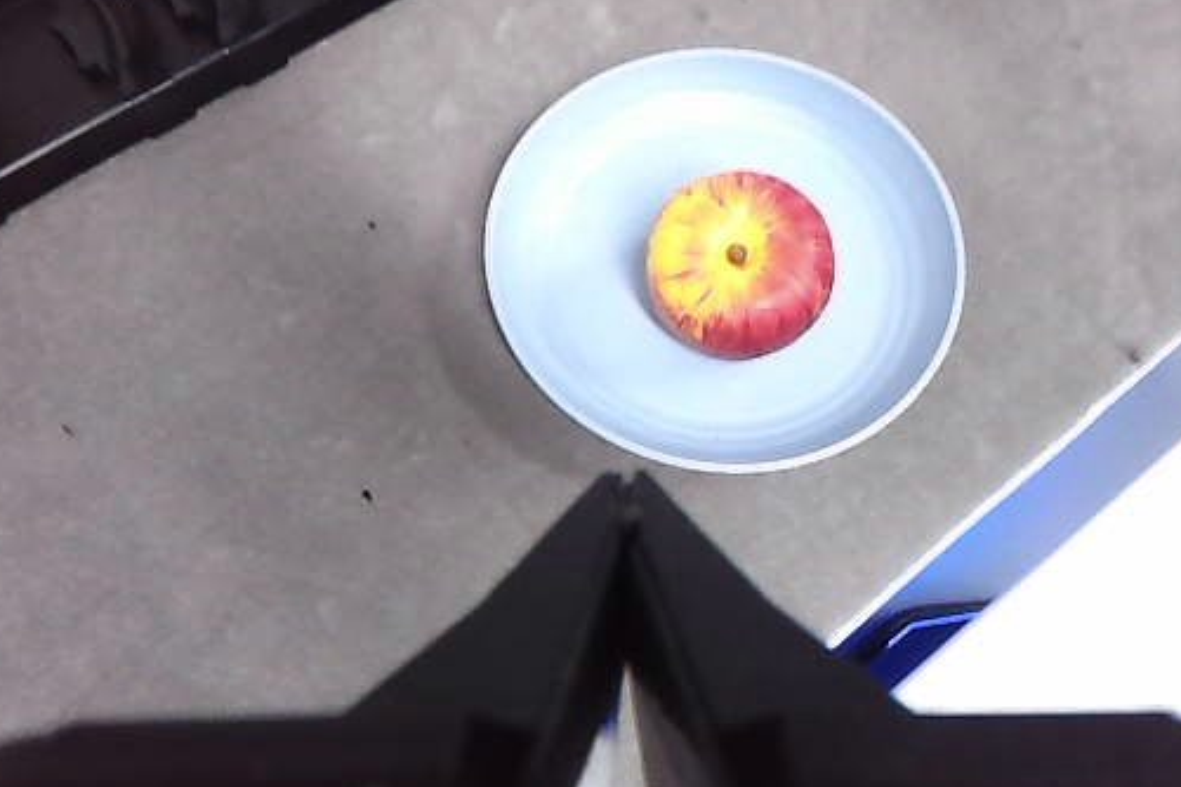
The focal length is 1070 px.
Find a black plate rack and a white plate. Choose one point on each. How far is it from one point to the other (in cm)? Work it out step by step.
Black plate rack: pixel (137, 17), depth ≈ 45.3 cm
White plate: pixel (670, 118), depth ≈ 48.4 cm
Difference in the image plane ≈ 22.9 cm
Depth difference = 48.4 - 45.3 = 3.1 cm
Straight-line distance = sqrt(difference in the image plane^2 + depth difference^2) = sqrt(22.9^2 + 3.1^2) = 23.1 cm
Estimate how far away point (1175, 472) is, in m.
0.434
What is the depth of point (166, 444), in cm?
42.6
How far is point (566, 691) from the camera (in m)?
0.085
